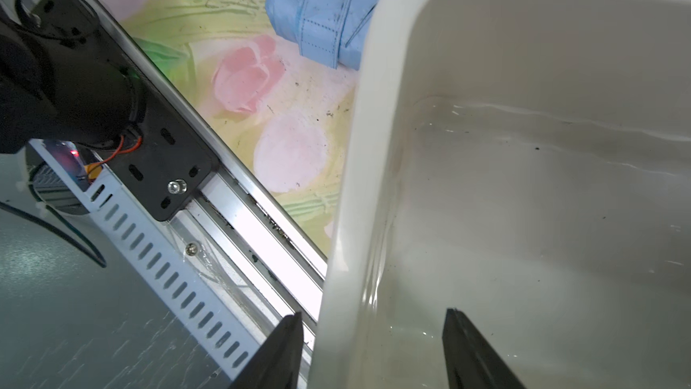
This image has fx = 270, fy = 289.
**Question:** How far forward must the end effector still travel before its fingertips come level with the storage box near [380, 106] (millimeters)?
**Answer:** Roughly 16 millimetres

**Question:** how much do i slide the jaws over and up or down so they're lined up on the storage box near [380, 106]
I need it in millimeters.
**Answer:** Right: 2 millimetres; up: 70 millimetres

